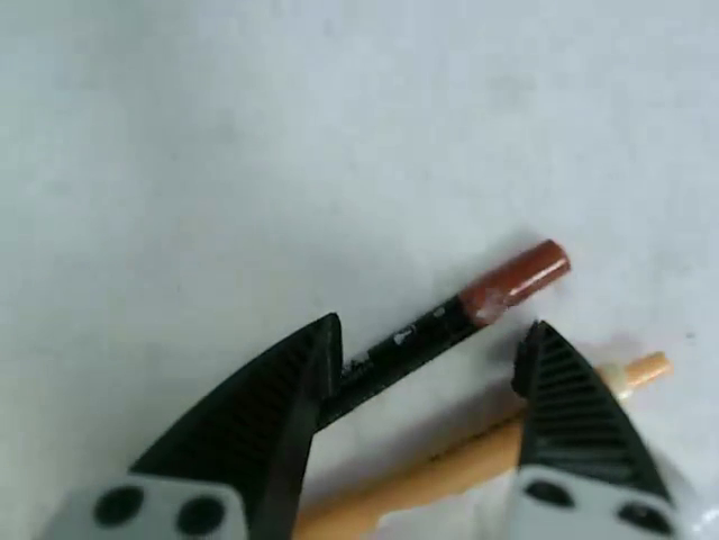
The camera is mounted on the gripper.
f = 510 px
Prompt: what depth is the black pen at pixel column 427, row 329 at
1) 5.0 centimeters
2) 14.0 centimeters
3) 8.4 centimeters
4) 3.0 centimeters
Response: 2

Prompt: i need the depth for the tan pencil at pixel column 449, row 478
1) 13.7 centimeters
2) 26.3 centimeters
Response: 1

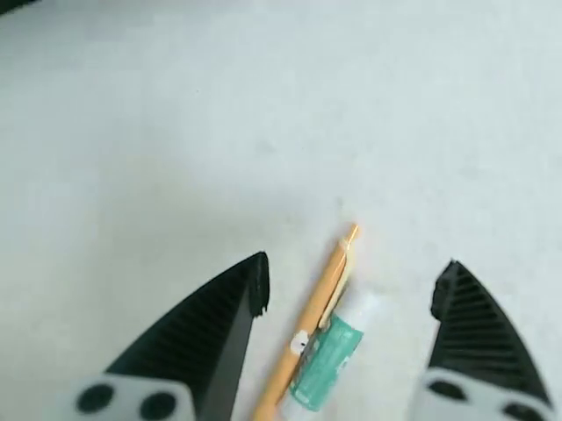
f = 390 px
Prompt: what depth is the tube at pixel column 331, row 360 at
1) 21.3 centimeters
2) 43.9 centimeters
Response: 1

Prompt: i need the depth for the spot at pixel column 347, row 65
1) 16.7 centimeters
2) 39.3 centimeters
3) 25.6 centimeters
Response: 3

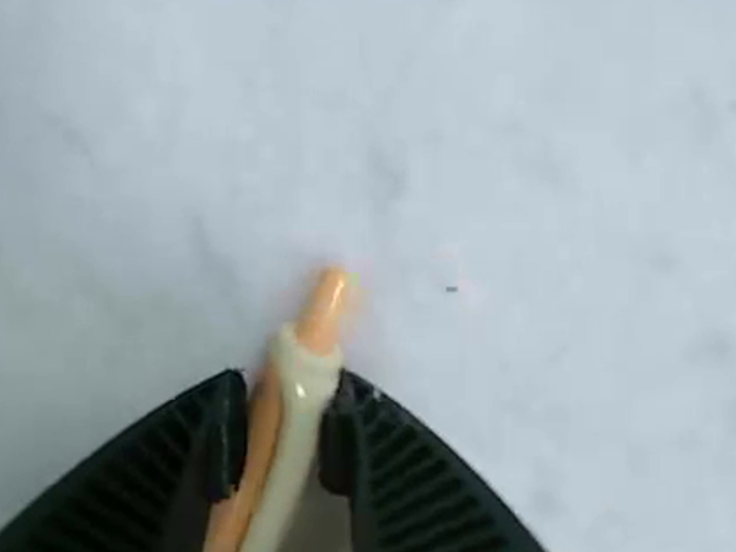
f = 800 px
Prompt: what depth is the orange pen at pixel column 292, row 377 at
1) 13.0 centimeters
2) 18.8 centimeters
Response: 1

Prompt: i need the depth for the spot at pixel column 575, row 183
1) 7.4 centimeters
2) 12.9 centimeters
3) 2.4 centimeters
4) 4.2 centimeters
Response: 2

